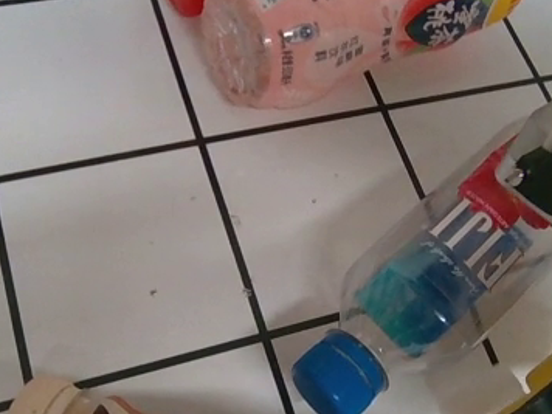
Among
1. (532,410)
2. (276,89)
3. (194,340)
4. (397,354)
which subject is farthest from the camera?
(276,89)

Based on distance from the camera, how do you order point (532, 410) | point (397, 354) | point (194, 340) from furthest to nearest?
point (194, 340)
point (397, 354)
point (532, 410)

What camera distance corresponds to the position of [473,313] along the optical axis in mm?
241

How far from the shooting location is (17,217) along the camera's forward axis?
0.861 ft

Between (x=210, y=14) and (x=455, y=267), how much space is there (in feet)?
0.506

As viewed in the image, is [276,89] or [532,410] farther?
[276,89]

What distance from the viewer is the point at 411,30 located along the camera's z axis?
1.004 ft

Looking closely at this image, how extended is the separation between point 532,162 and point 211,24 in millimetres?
168

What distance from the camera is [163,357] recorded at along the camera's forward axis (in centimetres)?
24.9

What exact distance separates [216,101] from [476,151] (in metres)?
0.138

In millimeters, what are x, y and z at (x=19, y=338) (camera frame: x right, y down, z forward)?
(-105, 54, 239)

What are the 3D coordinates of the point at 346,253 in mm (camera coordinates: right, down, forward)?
(33, 22, 291)

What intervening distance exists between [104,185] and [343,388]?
0.141 m

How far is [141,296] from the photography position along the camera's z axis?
25.9 centimetres

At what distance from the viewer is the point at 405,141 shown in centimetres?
32.6

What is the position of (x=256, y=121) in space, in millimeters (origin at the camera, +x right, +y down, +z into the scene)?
(-10, -42, 312)

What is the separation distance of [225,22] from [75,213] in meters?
0.107

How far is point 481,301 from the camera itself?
0.782 feet

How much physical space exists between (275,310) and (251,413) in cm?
4.6

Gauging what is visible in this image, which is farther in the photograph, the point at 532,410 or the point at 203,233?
the point at 203,233

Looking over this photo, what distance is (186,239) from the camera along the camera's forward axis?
0.904ft

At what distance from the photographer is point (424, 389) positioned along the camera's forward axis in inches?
10.58

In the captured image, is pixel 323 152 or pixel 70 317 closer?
pixel 70 317
